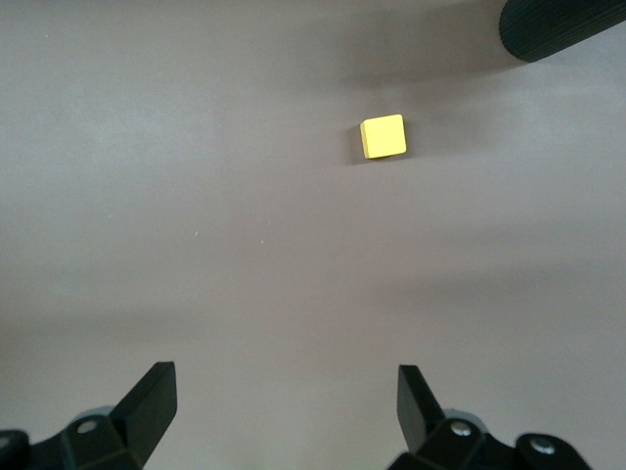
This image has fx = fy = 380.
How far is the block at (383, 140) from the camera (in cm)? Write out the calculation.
True span ~ 5.3 cm
Opposite edges: (379, 116), (386, 157)
Apparent span = sqrt((386 - 379)**2 + (157 - 116)**2) = 42 px
Depth = focal length * true span / apparent span = 380 * 5.3 / 42 = 48.0 cm
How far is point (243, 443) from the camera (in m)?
0.633
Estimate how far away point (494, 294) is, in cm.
58.0
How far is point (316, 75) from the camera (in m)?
0.524
